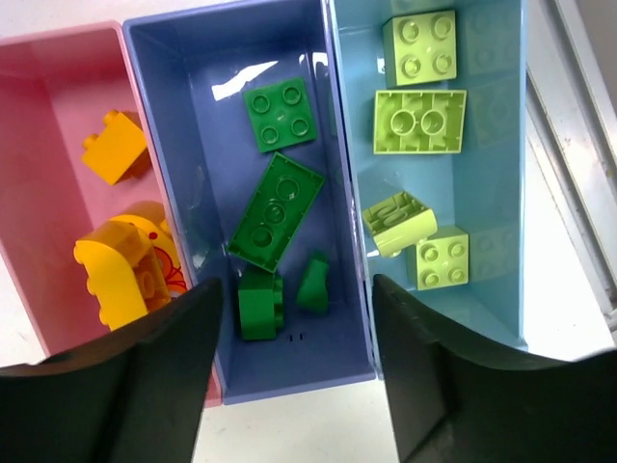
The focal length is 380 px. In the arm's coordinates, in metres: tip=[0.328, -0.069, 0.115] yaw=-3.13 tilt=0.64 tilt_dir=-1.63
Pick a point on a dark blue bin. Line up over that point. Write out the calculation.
Dark blue bin: at (196, 58)
Spot straight below the gripper: (295, 237)
Offset right in the image ≈ -0.049 m
Offset up in the image ≈ 0.098 m
Image right, in the arm's axes = (cos(yaw), sin(yaw)) = (cos(-3.13), sin(-3.13)) = (-1.000, -0.012)
Image up, in the arm's axes = (-sin(yaw), cos(yaw)) = (0.012, -1.000)
Move = offset right × image right + offset up × image up = -0.049 × (-1.000, -0.012) + 0.098 × (0.012, -1.000) = (0.050, -0.097) m
New position = tip + move = (0.328, -0.069) + (0.050, -0.097) = (0.378, -0.166) m
Distance to move = √(0.050² + (-0.097)²) = 0.109 m
Lined up before moving (within 0.02 m)? 0.109 ≥ 0.02, so no
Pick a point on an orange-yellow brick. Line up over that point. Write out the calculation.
Orange-yellow brick: at (114, 149)
Spot straight below the gripper: (295, 237)
Offset right in the image ≈ -0.085 m
Offset up in the image ≈ 0.052 m
Image right, in the arm's axes = (cos(yaw), sin(yaw)) = (cos(-3.13), sin(-3.13)) = (-1.000, -0.012)
Image up, in the arm's axes = (-sin(yaw), cos(yaw)) = (0.012, -1.000)
Move = offset right × image right + offset up × image up = -0.085 × (-1.000, -0.012) + 0.052 × (0.012, -1.000) = (0.086, -0.051) m
New position = tip + move = (0.328, -0.069) + (0.086, -0.051) = (0.414, -0.120) m
Distance to move = √(0.086² + (-0.051)²) = 0.100 m
Lined up before moving (within 0.02 m)? 0.100 ≥ 0.02, so no
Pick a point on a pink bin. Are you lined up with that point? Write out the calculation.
Pink bin: at (63, 77)
Spot straight below the gripper: (295, 237)
Offset right in the image ≈ -0.114 m
Offset up in the image ≈ 0.087 m
Image right, in the arm's axes = (cos(yaw), sin(yaw)) = (cos(-3.13), sin(-3.13)) = (-1.000, -0.012)
Image up, in the arm's axes = (-sin(yaw), cos(yaw)) = (0.012, -1.000)
Move = offset right × image right + offset up × image up = -0.114 × (-1.000, -0.012) + 0.087 × (0.012, -1.000) = (0.115, -0.086) m
New position = tip + move = (0.328, -0.069) + (0.115, -0.086) = (0.443, -0.155) m
Distance to move = √(0.115² + (-0.086)²) = 0.144 m
Lined up (within 0.02 m)? 0.144 ≥ 0.02, so no
